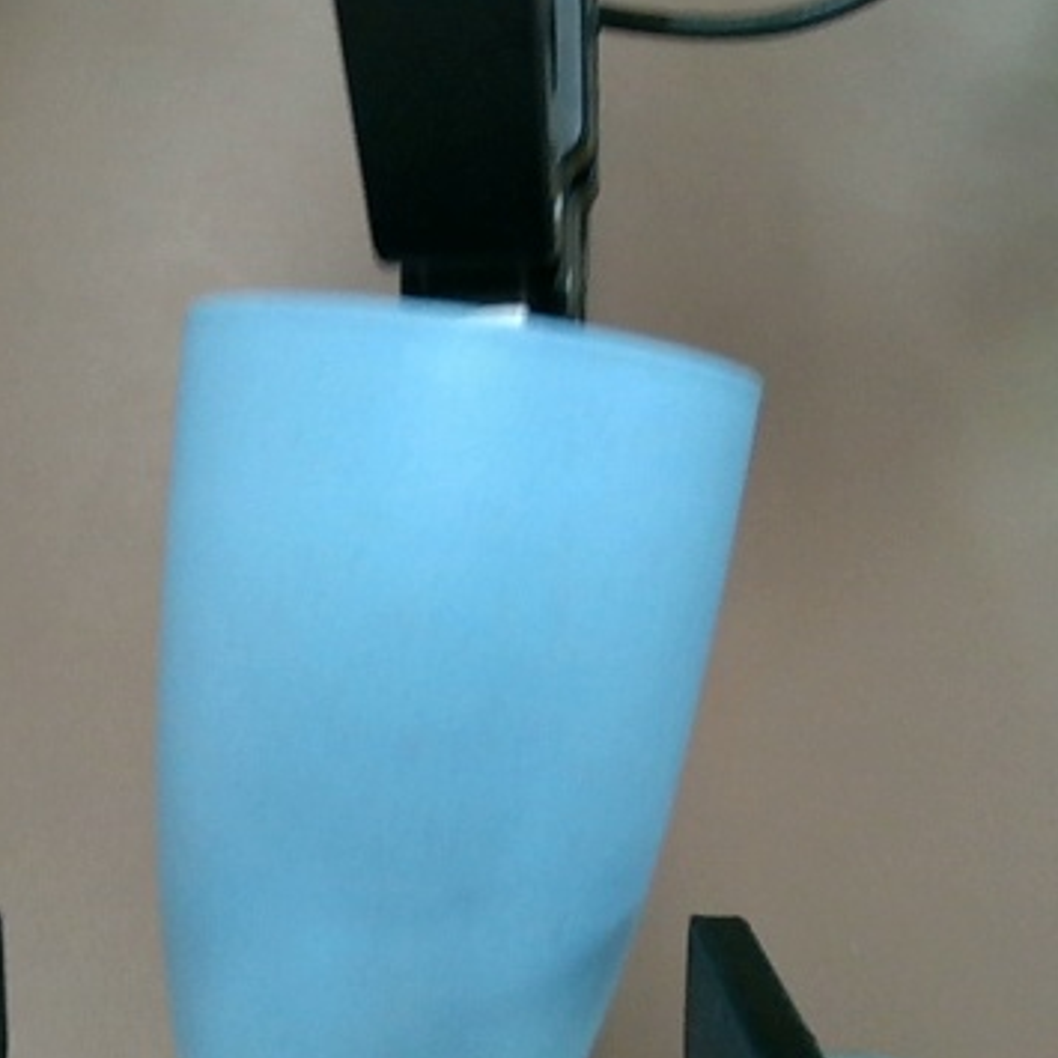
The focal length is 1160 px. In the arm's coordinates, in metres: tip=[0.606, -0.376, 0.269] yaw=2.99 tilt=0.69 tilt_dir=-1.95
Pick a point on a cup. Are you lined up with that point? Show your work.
Cup: at (448, 782)
Going straight down, the gripper lands at: (351, 935)
Error right in the image ~ 0.008 m
Error up in the image ~ 0.010 m
Image right, in the arm's axes = (cos(yaw), sin(yaw)) = (cos(2.99), sin(2.99)) = (-0.989, 0.151)
Image up, in the arm's axes = (-sin(yaw), cos(yaw)) = (-0.151, -0.989)
Move = error right * image right + error up * image up = 0.008 * (-0.989, 0.151) + 0.010 * (-0.151, -0.989) = (-0.009, -0.009) m
Goal = tip + move = (0.606, -0.376) + (-0.009, -0.009) = (0.597, -0.385) m
Length of the move = sqrt((-0.009)**2 + (-0.009)**2) = 0.013 m
Lined up (within 0.02 m)? 0.013 < 0.02, so yes
